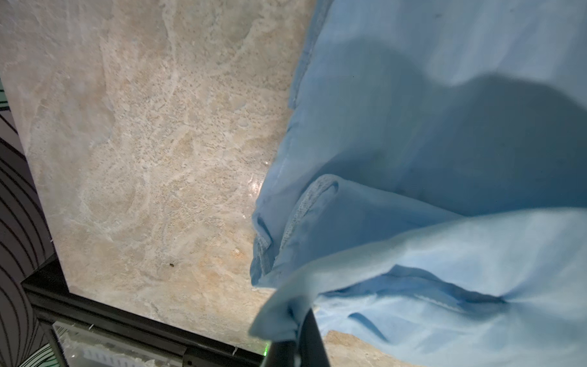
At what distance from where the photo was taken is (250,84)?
14.0 centimetres

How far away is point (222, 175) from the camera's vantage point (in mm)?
170

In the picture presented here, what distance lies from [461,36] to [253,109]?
0.117 metres

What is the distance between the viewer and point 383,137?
132 mm

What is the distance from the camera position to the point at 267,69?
135mm

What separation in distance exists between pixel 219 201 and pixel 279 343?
130 mm

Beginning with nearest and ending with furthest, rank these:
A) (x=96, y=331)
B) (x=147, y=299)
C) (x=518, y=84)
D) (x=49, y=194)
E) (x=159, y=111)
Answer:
1. (x=518, y=84)
2. (x=159, y=111)
3. (x=49, y=194)
4. (x=147, y=299)
5. (x=96, y=331)

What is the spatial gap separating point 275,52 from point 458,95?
0.104 metres

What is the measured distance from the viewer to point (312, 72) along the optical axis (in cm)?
13.0

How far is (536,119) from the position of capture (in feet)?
0.371

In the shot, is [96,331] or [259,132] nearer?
[259,132]

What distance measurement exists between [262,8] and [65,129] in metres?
0.180

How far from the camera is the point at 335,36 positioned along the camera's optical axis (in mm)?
121

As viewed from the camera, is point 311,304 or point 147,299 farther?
point 147,299

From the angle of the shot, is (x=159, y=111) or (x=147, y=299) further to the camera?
(x=147, y=299)

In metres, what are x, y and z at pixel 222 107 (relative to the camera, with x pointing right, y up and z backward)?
(-0.048, 0.048, -0.149)

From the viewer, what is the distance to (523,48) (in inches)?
4.15

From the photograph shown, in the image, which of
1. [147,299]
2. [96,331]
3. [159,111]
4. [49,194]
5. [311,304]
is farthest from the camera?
[96,331]

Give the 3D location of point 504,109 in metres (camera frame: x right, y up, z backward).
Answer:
(0.111, 0.036, -0.115)

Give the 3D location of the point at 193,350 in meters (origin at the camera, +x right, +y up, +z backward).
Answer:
(-0.125, -0.197, -0.268)

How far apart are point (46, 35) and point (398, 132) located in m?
0.236

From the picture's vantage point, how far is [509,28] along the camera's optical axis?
0.103 meters

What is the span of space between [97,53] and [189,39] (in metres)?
0.068
